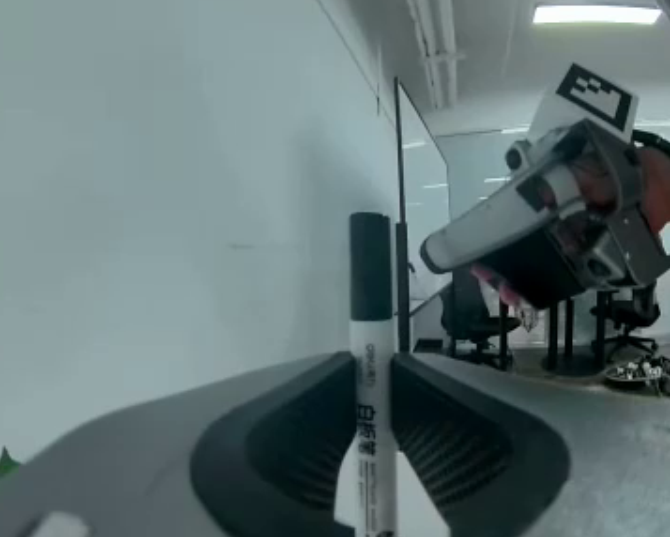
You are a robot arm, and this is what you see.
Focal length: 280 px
In terms of distance to the camera, which is greater: the point at (333, 0) or the point at (526, 44)? Answer: the point at (526, 44)
What's the camera depth reading for the marker at (368, 352)? Answer: 10.8 cm
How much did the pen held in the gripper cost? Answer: Can't tell from the photo
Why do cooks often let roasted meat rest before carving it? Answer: Resting helps the meat hold on to its juices when it is cut.
What's the camera depth reading for the point at (303, 10)? Answer: 91.8 cm
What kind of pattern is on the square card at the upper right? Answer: A black and white blocky pattern
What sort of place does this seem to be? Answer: It looks like an indoor office or lab space with white walls and rolling chairs.
The point at (254, 348) — depth? Answer: 69.0 cm
